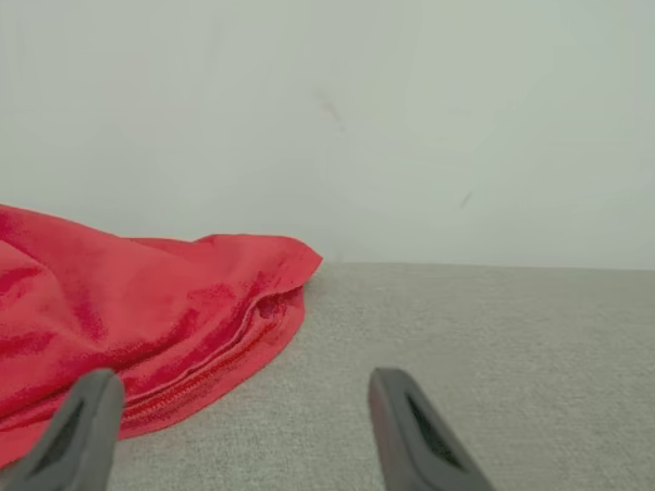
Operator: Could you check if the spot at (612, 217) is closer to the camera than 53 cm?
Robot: No
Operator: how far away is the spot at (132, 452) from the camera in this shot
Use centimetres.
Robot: About 23.1 cm
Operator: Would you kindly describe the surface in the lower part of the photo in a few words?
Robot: A plain, grey, textured surface
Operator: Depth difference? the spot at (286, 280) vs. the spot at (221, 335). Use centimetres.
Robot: About 5.3 cm
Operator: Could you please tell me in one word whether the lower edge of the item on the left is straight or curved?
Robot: Curved
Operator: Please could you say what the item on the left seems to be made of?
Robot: It seems to be made of soft red fabric.
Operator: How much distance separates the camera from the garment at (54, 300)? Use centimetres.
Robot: About 25.4 cm
